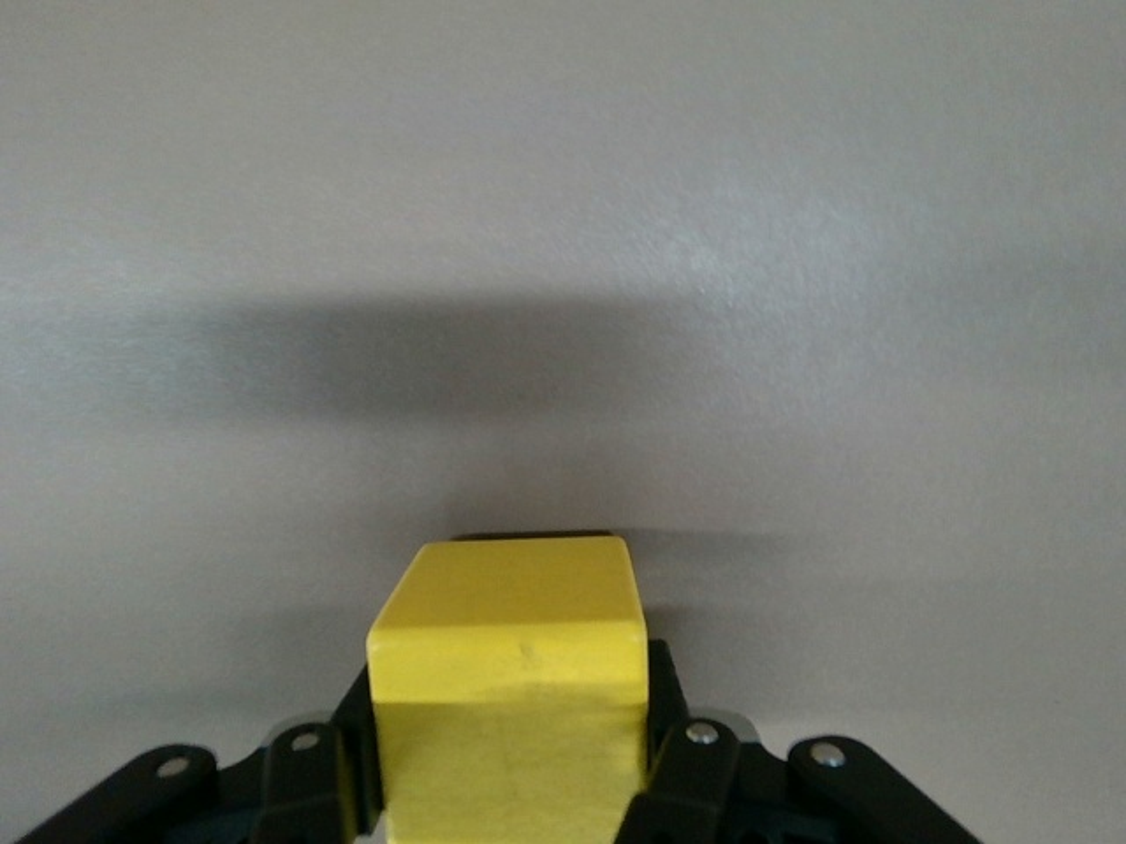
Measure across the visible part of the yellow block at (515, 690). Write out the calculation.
True size ≈ 4.8 cm
Edge pixels: (372, 690), (646, 690)
Size in pixels = 646 - 372 = 274 px
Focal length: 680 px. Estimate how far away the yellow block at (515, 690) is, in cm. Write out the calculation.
Depth = focal length · true size / size in pixels = 680 · 4.8 / 274 = 11.9 cm
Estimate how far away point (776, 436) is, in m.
0.162
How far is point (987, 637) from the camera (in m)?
0.168
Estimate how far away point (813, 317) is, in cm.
15.8
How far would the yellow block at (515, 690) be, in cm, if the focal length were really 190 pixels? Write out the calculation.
Depth = focal length · true size / size in pixels = 190 · 4.8 / 274 = 3.3 cm
